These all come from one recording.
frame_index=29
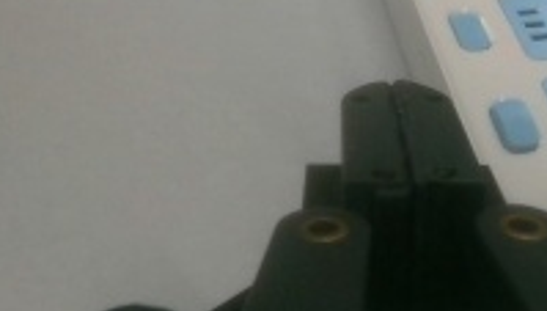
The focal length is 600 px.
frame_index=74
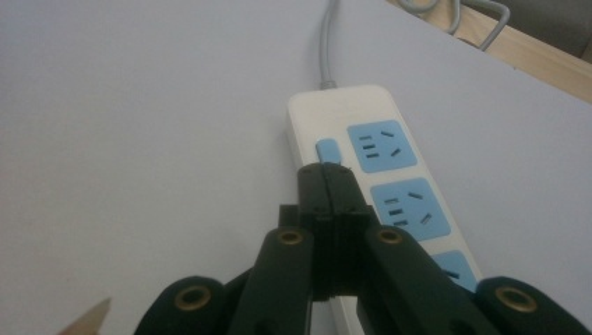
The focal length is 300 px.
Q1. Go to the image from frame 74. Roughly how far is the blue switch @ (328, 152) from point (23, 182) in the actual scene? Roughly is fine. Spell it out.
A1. One hundred eighty-seven millimetres

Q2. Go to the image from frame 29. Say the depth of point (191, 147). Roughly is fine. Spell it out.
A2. Two hundred twelve millimetres

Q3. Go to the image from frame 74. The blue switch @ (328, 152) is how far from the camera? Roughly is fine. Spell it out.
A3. One hundred seventy-two millimetres

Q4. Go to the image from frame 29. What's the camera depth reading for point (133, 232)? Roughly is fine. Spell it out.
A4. One hundred ninety-five millimetres

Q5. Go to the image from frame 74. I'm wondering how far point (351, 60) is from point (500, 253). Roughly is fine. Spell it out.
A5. One hundred seventy-nine millimetres

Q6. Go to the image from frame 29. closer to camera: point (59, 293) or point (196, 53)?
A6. Point (59, 293)

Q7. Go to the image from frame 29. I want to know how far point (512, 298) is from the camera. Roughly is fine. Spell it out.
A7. Sixty millimetres

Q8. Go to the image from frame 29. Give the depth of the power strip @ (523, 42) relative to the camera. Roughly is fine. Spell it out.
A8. One hundred ninety-eight millimetres

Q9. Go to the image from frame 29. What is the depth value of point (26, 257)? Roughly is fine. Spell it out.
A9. One hundred ninety-one millimetres

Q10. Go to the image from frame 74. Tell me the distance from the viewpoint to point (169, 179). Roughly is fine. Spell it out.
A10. One hundred ninety-three millimetres

